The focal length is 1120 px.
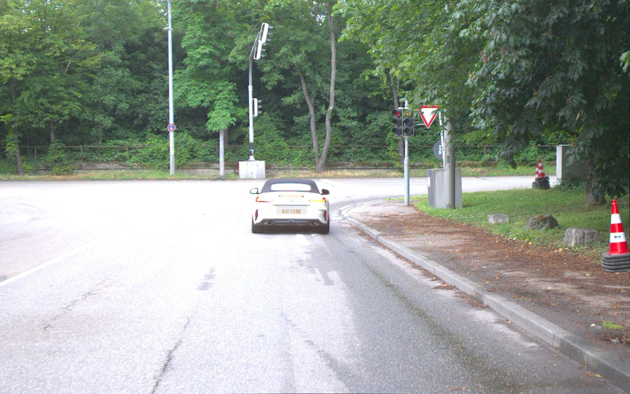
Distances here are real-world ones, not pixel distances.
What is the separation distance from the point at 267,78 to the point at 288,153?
212 inches

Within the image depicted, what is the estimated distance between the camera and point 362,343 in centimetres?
1015

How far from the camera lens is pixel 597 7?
660 inches

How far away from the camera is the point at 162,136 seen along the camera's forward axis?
63.4 meters

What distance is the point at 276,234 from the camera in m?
26.8

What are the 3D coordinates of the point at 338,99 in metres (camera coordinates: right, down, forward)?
(1.43, -5.17, 62.42)

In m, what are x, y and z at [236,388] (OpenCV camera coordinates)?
(-0.54, 1.39, 8.03)

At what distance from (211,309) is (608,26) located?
812cm

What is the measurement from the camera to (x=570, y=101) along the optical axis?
1816cm

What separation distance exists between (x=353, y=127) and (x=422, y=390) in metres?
57.8

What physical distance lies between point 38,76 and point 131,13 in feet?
19.9

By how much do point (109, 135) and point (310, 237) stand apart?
38.8 meters

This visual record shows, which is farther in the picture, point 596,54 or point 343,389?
point 596,54

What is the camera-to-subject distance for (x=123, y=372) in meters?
8.71

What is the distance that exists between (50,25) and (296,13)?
13.3 meters

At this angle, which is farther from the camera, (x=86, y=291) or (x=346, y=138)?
(x=346, y=138)

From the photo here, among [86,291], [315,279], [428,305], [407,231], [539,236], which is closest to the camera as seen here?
[428,305]

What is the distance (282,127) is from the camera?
207 ft

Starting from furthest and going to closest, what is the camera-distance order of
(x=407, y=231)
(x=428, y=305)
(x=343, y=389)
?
(x=407, y=231)
(x=428, y=305)
(x=343, y=389)

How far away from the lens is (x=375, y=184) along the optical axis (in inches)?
2074

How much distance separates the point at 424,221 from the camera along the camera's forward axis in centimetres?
2989

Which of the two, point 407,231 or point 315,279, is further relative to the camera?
point 407,231

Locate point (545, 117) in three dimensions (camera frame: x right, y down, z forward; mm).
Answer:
(3931, -1266, 19037)
